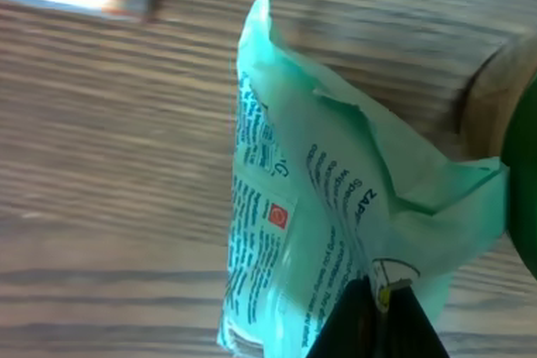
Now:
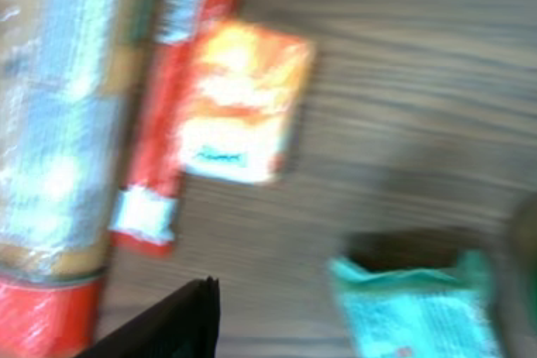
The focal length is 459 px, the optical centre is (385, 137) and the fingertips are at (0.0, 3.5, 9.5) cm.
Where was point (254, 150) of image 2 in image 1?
out of view
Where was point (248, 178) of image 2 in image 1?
[78, 1]
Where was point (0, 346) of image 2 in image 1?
out of view
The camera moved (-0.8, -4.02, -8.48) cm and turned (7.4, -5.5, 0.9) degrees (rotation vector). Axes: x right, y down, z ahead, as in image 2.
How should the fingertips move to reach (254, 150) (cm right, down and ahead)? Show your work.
In image 1: out of view, so can't triangulate
Estimated depth ≈ 21.8 cm
Right of the camera = (x - centre x) · depth / focal length = (254 - 385) · 21.8 / 459 = -6.2 cm
Down from the camera = (y - centre y) · depth / focal length = (150 - 137) · 21.8 / 459 = 0.6 cm
From the fingertips = (right, down, depth) - fingertips = (-6.2, 0.6, 21.8) - (0.0, 3.5, 9.5) = (-6.2, -2.9, 12.3) cm
Is that point where the fingertips would close? no
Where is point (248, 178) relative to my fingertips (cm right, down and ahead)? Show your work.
In image 1: (78, 1)
Lens distortion: small
Without the rotation = (78, 1) rotated by (-7.4, 5.5, -0.9) degrees = (144, 73)
Disparity in y = 73 - 178 = -105 px
Pixels from centre = 73 - 137 = -64 px
Depth = (focal length · move down - pixels from centre · move ahead) / disparity = (459 · (-4.02) - (-64) · (-8.48)) / (-105) = (-1845.18 - 542.72) / (-105) = -2387.9 / (-105) = 22.7 cm
Right of the camera = (x - centre x) · depth / focal length = (248 - 385) · 22.7 / 459 = -6.8 cm
Down from the camera = (y - centre y) · depth / focal length = (178 - 137) · 22.7 / 459 = 2.0 cm
From the fingertips = (right, down, depth) - fingertips = (-6.8, 2.0, 22.7) - (0.0, 3.5, 9.5) = (-6.8, -1.5, 13.2) cm
Is that point where the fingertips would close? no
